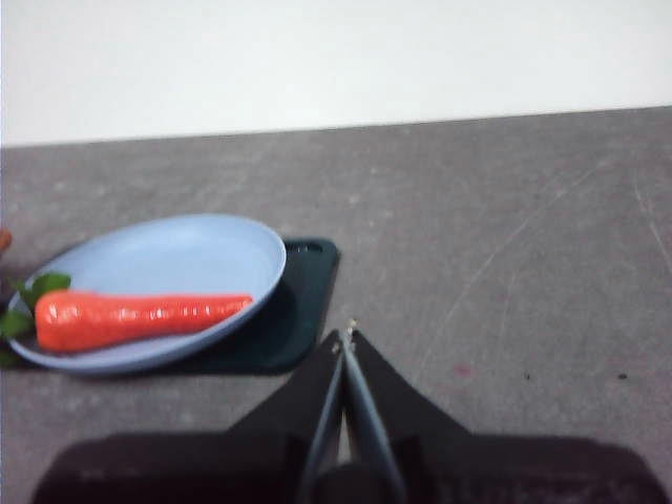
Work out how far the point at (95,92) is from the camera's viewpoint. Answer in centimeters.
The camera is separated from the point at (95,92) by 77.0 centimeters.

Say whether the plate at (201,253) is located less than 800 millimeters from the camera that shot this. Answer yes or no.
yes

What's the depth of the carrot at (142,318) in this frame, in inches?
The distance between the lens and the carrot at (142,318) is 12.3 inches.

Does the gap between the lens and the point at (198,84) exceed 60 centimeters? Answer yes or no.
yes

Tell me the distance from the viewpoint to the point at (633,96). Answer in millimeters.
The depth of the point at (633,96) is 687 millimeters.

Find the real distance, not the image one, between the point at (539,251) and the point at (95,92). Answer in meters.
Straight-line distance, the point at (539,251) to the point at (95,92): 0.724 meters.

